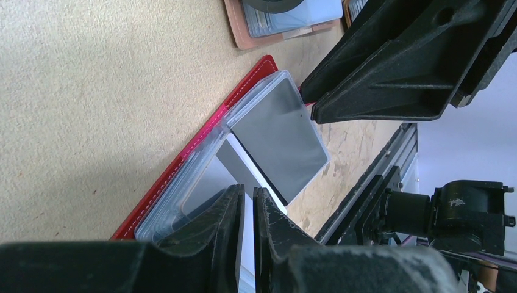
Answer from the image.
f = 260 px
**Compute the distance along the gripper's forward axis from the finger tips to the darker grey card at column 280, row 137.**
2.1 inches.

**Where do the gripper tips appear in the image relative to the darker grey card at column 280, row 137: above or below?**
Below.

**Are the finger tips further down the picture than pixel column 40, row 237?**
No.

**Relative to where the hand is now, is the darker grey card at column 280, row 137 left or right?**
Right.

